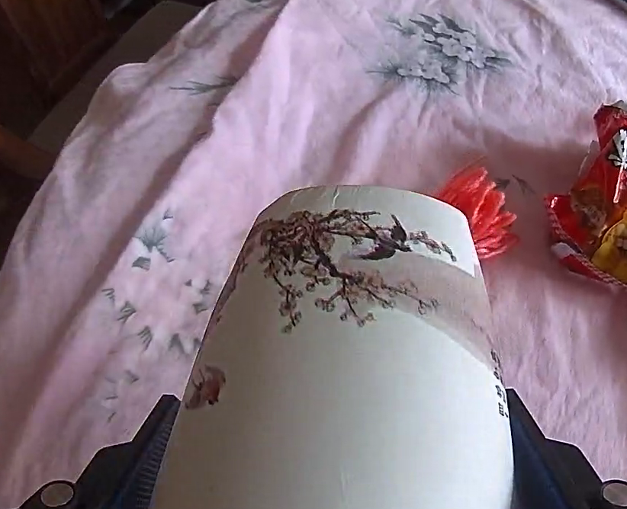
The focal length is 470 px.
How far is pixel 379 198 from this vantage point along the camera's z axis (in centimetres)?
11.8

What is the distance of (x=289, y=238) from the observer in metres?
0.111

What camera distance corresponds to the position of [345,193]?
11.9 centimetres

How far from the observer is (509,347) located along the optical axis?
0.213 m

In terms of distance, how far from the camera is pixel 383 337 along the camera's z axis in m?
0.088

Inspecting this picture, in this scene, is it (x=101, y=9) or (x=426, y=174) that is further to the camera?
(x=101, y=9)

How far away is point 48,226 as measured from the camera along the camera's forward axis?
0.217 meters

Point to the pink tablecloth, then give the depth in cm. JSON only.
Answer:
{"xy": [339, 79], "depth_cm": 28.8}

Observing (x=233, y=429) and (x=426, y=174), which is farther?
(x=426, y=174)

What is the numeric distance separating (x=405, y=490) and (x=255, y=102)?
228 millimetres

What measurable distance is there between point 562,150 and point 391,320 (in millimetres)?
249

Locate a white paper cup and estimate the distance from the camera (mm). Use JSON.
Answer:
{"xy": [346, 399], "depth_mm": 79}

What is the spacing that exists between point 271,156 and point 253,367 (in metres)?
0.183

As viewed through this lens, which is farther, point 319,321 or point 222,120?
point 222,120

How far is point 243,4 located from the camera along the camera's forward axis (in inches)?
12.34

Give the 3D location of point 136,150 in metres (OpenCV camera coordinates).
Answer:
(-0.097, -0.057, 0.239)

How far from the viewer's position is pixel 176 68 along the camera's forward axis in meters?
0.270

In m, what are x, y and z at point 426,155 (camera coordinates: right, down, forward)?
(0.066, -0.058, 0.266)

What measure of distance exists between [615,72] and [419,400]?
39.2 cm
